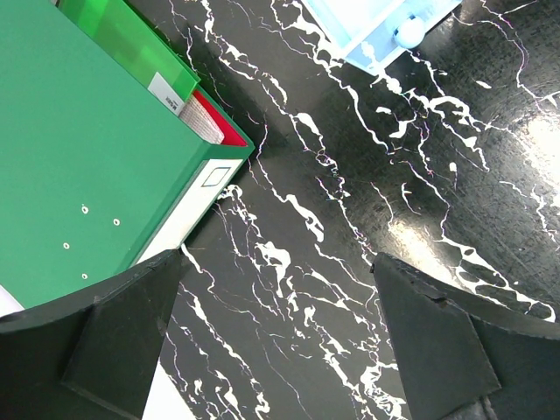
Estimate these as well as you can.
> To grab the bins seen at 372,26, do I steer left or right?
Right!
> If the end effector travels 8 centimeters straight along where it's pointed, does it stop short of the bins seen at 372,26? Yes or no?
yes
